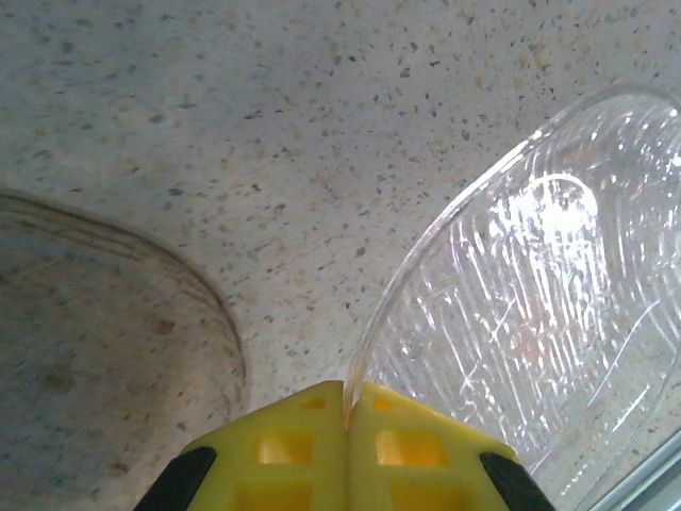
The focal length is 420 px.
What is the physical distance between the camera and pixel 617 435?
20.3 centimetres

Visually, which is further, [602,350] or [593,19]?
[602,350]

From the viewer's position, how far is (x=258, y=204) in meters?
0.16

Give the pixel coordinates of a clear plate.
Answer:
(532, 298)

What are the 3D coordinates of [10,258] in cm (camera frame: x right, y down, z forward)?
(-12.0, 0.1, 14.8)

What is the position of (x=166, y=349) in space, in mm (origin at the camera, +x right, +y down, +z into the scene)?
(-69, 38, 164)

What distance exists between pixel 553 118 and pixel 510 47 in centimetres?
3.4

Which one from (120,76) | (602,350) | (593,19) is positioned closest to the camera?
(120,76)

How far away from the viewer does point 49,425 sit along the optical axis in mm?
163

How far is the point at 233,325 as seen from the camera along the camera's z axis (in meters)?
0.17

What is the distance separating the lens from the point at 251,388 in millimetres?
174

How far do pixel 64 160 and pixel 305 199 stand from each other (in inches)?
3.41

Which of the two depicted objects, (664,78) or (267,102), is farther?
(664,78)

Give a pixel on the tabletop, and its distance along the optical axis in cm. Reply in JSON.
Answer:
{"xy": [319, 128], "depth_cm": 15.6}

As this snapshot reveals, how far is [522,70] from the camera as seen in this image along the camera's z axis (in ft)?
0.54

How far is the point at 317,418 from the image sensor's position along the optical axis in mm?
73

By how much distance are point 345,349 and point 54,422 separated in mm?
120

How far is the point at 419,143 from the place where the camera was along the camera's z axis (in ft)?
0.54

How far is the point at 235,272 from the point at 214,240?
1.5 centimetres
